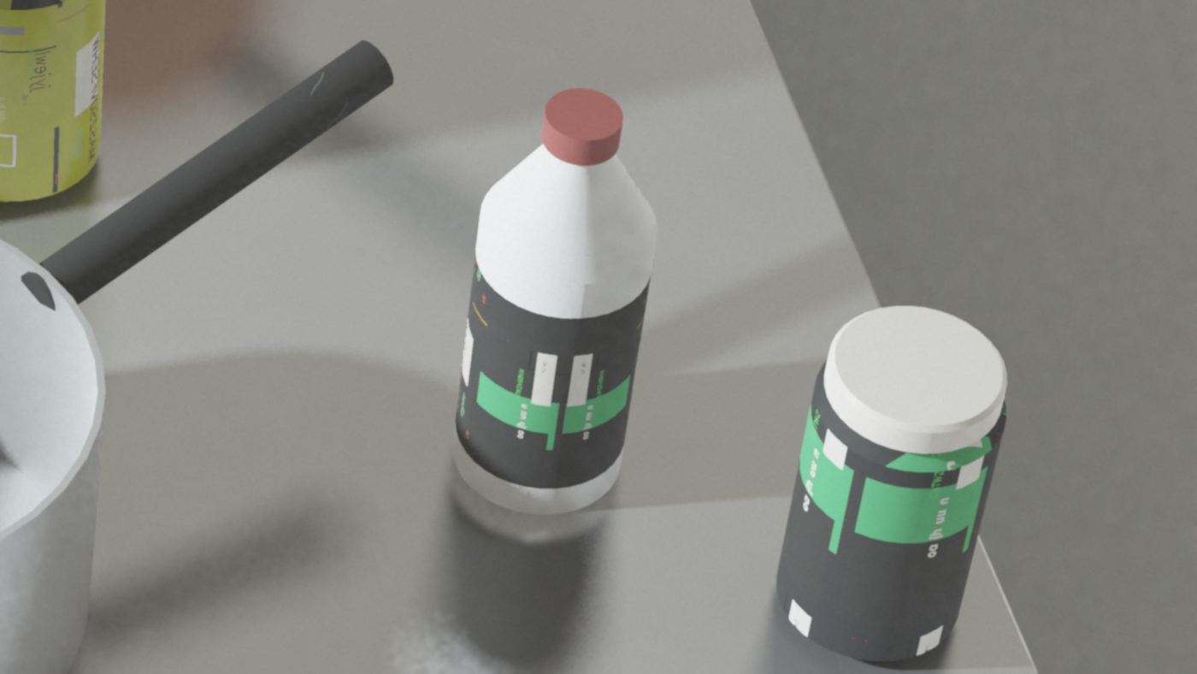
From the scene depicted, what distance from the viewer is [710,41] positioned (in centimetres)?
196.5

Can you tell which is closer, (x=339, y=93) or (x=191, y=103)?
(x=339, y=93)

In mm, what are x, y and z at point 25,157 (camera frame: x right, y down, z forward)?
(-241, -75, 1814)

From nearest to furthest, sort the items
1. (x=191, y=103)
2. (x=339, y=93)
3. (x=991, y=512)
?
(x=339, y=93) < (x=191, y=103) < (x=991, y=512)

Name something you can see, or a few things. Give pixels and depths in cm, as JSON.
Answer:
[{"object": "bottle", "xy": [556, 316], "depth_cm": 166.3}]

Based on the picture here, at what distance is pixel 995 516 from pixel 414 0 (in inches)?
25.96

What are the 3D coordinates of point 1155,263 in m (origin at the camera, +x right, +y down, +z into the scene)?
(0.286, -0.038, 2.212)

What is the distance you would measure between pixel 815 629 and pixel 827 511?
6.3cm

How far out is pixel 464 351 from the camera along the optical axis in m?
1.720

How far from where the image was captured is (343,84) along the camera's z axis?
1.702 metres

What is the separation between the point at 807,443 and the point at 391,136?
12.65 inches

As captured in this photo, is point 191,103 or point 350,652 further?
point 191,103

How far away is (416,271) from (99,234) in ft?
0.698

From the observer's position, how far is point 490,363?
1.695 metres

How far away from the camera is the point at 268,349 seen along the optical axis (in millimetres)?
1791

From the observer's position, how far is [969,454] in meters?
1.626

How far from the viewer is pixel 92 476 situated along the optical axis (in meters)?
1.598

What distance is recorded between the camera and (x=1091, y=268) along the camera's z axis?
2.299 metres
